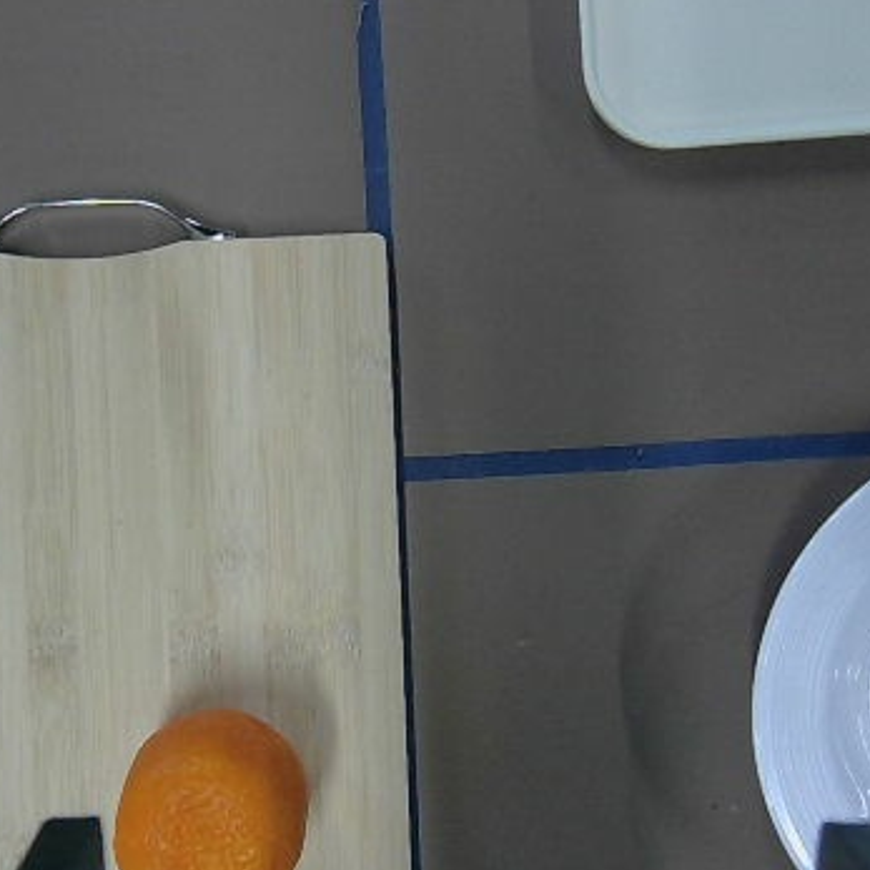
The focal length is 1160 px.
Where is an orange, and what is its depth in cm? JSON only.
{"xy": [211, 808], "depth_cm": 40.6}
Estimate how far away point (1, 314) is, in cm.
45.9
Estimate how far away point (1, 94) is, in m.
0.466
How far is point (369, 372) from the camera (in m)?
0.463
